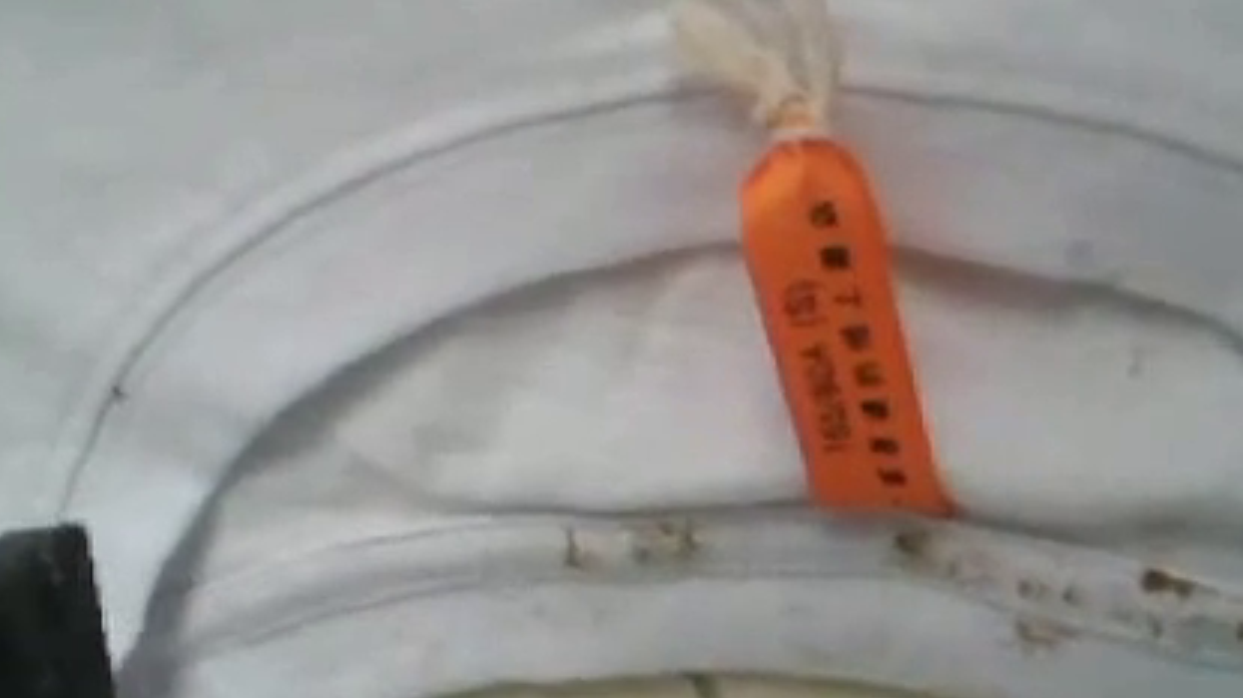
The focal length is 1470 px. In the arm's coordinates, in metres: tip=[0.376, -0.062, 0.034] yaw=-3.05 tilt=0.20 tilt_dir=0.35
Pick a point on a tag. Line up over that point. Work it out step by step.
Tag: pixel (843, 328)
Where the gripper would land: (759, 363)
Offset right in the picture ≈ 0.009 m
Offset up in the picture ≈ 0.011 m
Picture right, in the arm's axes = (cos(yaw), sin(yaw)) = (cos(-3.05), sin(-3.05)) = (-0.996, -0.091)
Picture up, in the arm's axes = (-sin(yaw), cos(yaw)) = (0.091, -0.996)
Move = offset right × picture right + offset up × picture up = 0.009 × (-0.996, -0.091) + 0.011 × (0.091, -0.996) = (-0.008, -0.012) m
New position = tip + move = (0.376, -0.062) + (-0.008, -0.012) = (0.368, -0.074) m
Length of the move = √((-0.008)² + (-0.012)²) = 0.014 m
Lined up before the move (within 0.02 m)? 0.014 < 0.02, so yes
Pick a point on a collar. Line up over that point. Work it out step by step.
Collar: pixel (612, 630)
Where the gripper would land: (759, 363)
Offset right in the picture ≈ -0.017 m
Offset up in the picture ≈ -0.039 m
Picture right, in the arm's axes = (cos(yaw), sin(yaw)) = (cos(-3.05), sin(-3.05)) = (-0.996, -0.091)
Picture up, in the arm's axes = (-sin(yaw), cos(yaw)) = (0.091, -0.996)
Move = offset right × picture right + offset up × picture up = -0.017 × (-0.996, -0.091) + (-0.039) × (0.091, -0.996) = (0.013, 0.040) m
New position = tip + move = (0.376, -0.062) + (0.013, 0.040) = (0.389, -0.022) m
Length of the move = √(0.013² + 0.040²) = 0.042 m
Lined up before the move (within 0.02 m)? 0.042 ≥ 0.02, so no
